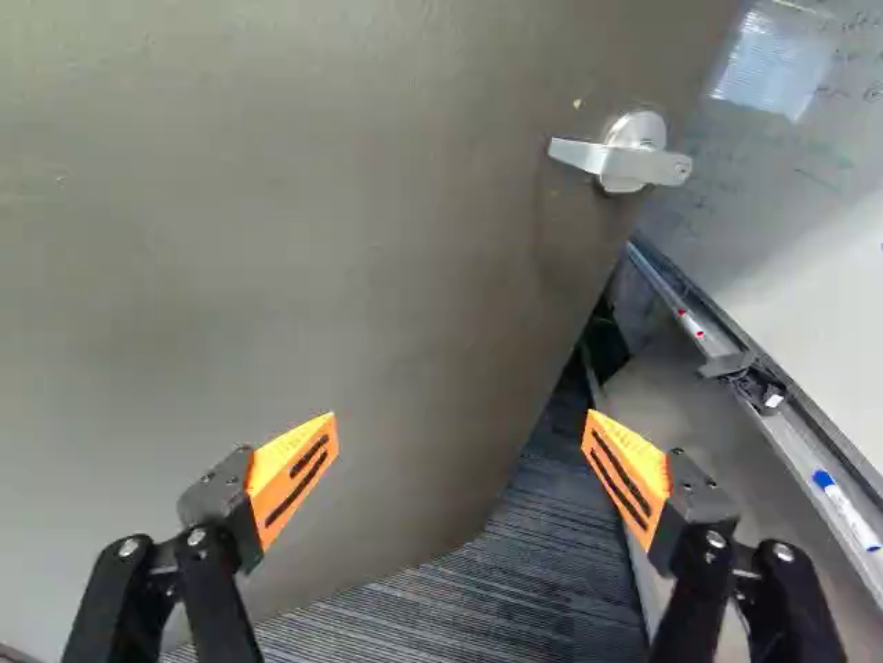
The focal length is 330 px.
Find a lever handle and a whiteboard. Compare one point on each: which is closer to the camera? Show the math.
Lever handle: pixel (635, 156), depth ≈ 30.3 cm
Whiteboard: pixel (806, 165), depth ≈ 67.0 cm
Comparison: 30.3 < 67.0
Answer: lever handle
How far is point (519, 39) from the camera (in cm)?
25.1
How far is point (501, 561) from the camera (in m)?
0.944
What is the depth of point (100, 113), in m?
0.189
